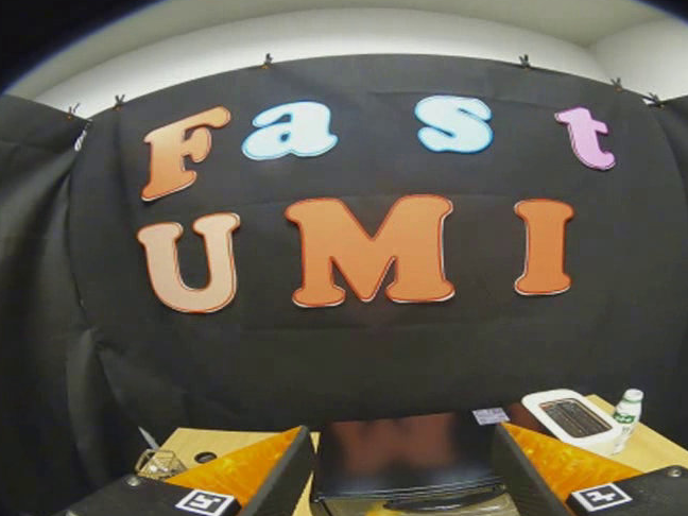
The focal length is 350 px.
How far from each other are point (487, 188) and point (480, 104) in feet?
0.902

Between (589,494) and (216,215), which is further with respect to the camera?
(216,215)

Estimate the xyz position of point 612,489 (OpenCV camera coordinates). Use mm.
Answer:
(74, 72, 53)

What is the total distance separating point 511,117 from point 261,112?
2.120ft

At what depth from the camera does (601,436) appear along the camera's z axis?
15.70 inches

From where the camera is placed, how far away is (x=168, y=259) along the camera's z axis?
2.833 feet

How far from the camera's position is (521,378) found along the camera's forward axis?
0.795 meters

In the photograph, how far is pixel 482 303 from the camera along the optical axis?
2.616ft

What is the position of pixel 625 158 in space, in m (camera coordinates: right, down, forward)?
(0.811, -0.398, 0.750)

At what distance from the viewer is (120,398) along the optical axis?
857 millimetres

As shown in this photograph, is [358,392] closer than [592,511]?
No

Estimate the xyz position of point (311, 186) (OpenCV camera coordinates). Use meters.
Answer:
(-0.081, -0.199, 0.822)

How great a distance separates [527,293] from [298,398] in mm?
681

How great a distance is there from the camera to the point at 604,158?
2.496 ft

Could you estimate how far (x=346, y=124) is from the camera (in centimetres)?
81.2

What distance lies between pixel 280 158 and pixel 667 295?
1.230m

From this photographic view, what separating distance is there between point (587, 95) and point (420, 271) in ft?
2.763

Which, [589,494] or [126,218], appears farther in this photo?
[126,218]

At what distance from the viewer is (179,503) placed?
67mm

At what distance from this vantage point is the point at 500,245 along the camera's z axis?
2.586ft

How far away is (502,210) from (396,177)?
27.5cm
